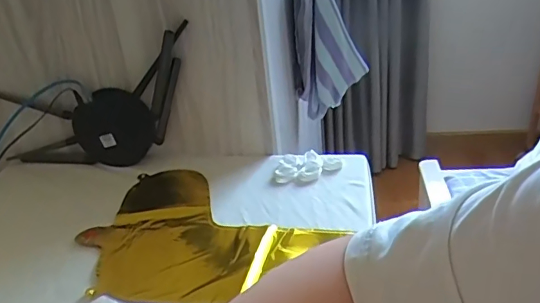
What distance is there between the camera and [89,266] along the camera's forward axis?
53.1cm

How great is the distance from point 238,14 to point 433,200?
0.909m

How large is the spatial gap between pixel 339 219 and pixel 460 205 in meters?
0.261

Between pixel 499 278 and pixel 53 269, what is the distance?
45.9cm

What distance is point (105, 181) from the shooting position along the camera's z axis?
2.254ft

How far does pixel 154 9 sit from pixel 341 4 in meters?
1.132

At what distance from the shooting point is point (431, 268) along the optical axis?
299 mm

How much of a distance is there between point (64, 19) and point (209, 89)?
22.1 centimetres

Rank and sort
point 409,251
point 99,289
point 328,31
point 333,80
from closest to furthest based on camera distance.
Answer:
point 409,251, point 99,289, point 328,31, point 333,80

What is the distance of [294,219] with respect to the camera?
22.30 inches

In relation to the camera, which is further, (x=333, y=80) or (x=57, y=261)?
(x=333, y=80)

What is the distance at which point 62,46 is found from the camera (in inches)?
27.06

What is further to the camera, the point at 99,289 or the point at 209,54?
the point at 209,54

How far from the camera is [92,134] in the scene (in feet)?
2.314

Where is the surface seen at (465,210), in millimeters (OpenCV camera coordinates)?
(124, 38, 301)

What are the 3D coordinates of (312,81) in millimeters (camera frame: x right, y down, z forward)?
(91, -150, 1026)

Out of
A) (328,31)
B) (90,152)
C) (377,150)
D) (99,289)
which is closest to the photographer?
(99,289)

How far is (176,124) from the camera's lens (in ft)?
2.318

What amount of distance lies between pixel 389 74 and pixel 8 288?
1527mm

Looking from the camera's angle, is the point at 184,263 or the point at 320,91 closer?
the point at 184,263

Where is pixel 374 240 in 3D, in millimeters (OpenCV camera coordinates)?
(77, 66, 354)

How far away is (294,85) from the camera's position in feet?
3.412

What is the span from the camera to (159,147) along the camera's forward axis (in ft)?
2.362
